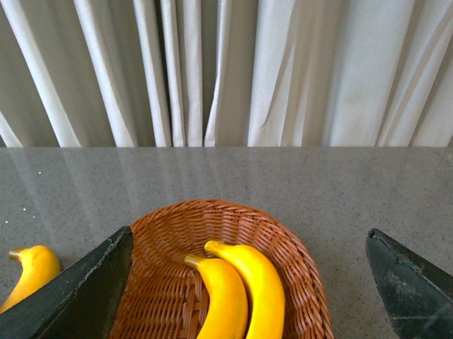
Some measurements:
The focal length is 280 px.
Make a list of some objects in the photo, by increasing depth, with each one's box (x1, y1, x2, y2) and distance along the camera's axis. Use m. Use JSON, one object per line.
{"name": "yellow banana", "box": [184, 254, 248, 339], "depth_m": 0.247}
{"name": "yellow banana", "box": [205, 241, 285, 339], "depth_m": 0.279}
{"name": "brown wicker basket", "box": [110, 199, 333, 339], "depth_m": 0.321}
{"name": "yellow banana", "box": [0, 245, 61, 314], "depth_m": 0.337}
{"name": "white curtain", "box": [0, 0, 453, 147], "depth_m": 0.594}

